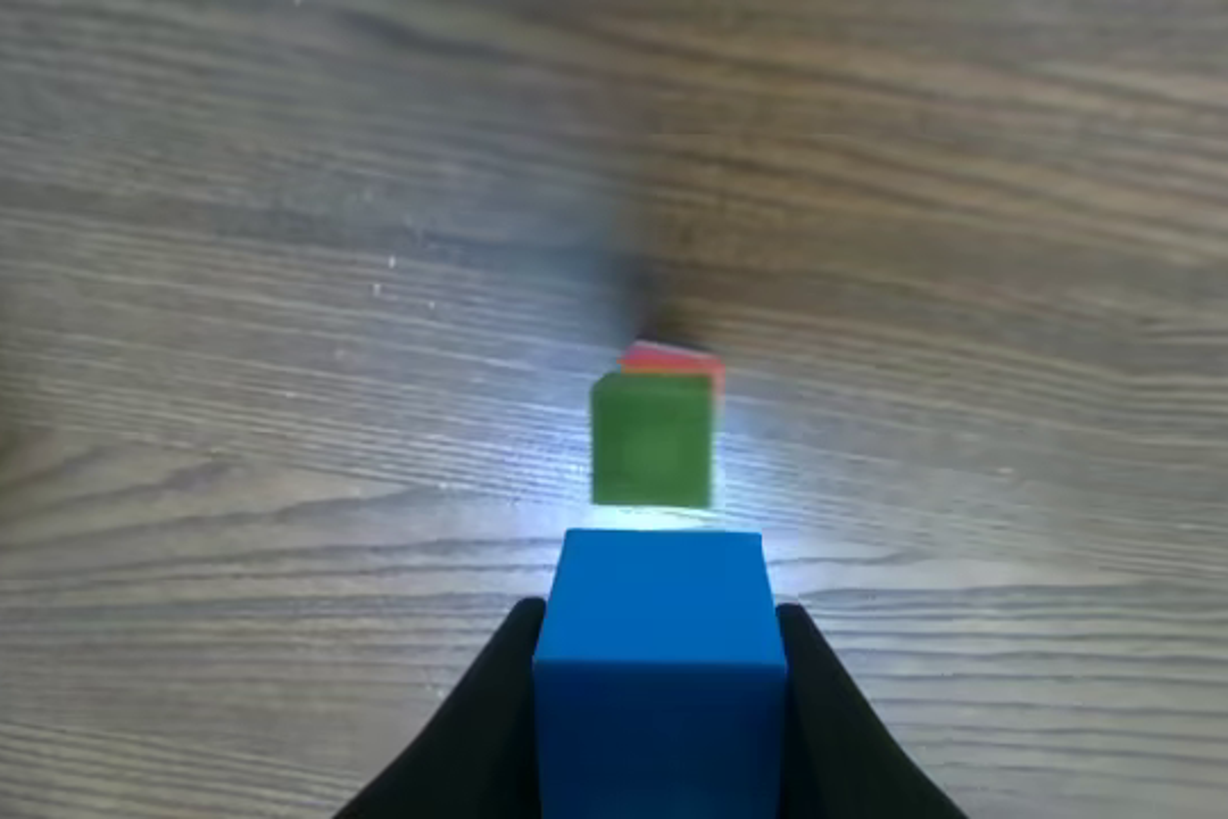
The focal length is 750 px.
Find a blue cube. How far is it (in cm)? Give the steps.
Location: (660, 672)
Opposite edges: (533, 674), (785, 674)
Apparent span = 785 - 533 = 252 px
Real span ≈ 2.5 cm
Depth = focal length · real span / apparent span = 750 · 2.5 / 252 = 7.4 cm
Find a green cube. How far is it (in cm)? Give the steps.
Location: (649, 406)
Opposite edges: (653, 374), (653, 503)
Apparent span = 503 - 374 = 129 px
Real span ≈ 3.3 cm
Depth = focal length · real span / apparent span = 750 · 3.3 / 129 = 19.2 cm
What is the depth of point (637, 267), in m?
0.252
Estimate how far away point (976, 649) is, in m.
0.269
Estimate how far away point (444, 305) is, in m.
0.258
